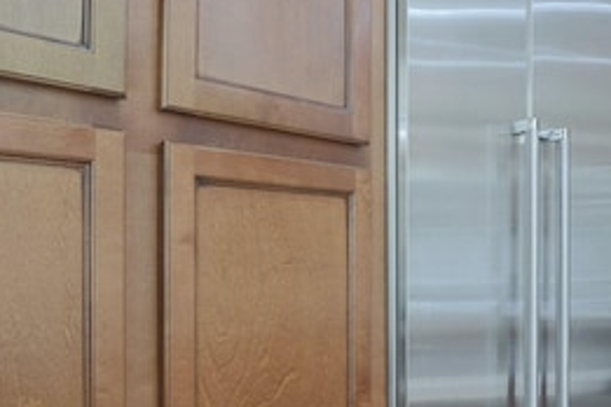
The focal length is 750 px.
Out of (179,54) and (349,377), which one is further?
(349,377)

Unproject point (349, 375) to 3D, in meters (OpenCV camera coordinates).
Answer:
(0.08, 0.31, 1.30)

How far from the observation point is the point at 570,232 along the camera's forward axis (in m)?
1.95

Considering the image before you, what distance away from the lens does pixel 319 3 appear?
1299mm

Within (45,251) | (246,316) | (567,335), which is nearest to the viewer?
(45,251)

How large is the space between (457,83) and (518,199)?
33 cm

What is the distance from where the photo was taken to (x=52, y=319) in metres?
0.95

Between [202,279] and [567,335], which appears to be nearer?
[202,279]

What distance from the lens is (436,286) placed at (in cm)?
150

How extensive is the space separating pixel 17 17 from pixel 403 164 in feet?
2.42

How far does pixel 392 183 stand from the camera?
143 cm

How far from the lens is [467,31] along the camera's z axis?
1.62 meters

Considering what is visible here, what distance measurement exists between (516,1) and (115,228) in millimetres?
1194

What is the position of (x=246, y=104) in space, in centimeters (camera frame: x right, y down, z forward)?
(-8, -15, 117)

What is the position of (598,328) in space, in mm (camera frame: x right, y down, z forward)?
(845, 360, 2047)

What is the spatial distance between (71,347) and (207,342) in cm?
20

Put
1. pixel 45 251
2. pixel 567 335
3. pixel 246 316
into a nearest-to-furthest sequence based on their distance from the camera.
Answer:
pixel 45 251
pixel 246 316
pixel 567 335

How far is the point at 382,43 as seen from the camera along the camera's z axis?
4.65ft

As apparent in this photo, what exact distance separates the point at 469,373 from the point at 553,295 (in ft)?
1.30

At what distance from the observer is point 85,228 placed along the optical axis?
0.98 metres

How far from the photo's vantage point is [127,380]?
1.02 meters

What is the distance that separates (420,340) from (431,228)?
228 mm

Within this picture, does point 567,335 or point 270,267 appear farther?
point 567,335
